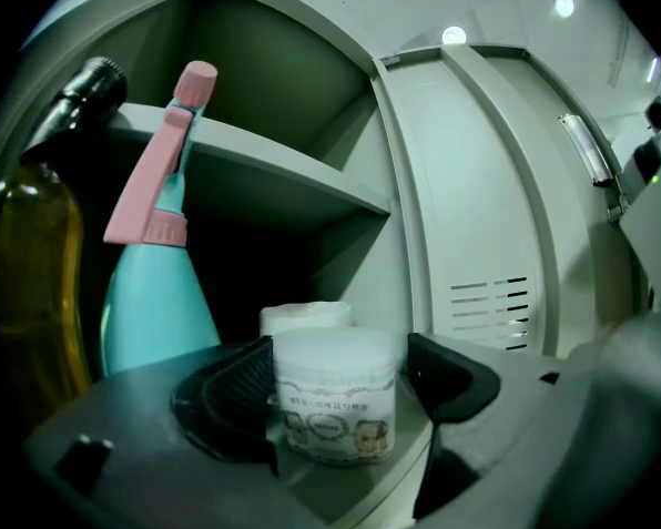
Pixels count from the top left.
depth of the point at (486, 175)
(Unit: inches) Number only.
3.9
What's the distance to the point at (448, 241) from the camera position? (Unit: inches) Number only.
4.6
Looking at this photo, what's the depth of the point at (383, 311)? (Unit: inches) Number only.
7.6
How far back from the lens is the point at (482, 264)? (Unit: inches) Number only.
4.1
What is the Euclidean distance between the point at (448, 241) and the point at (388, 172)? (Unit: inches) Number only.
4.9
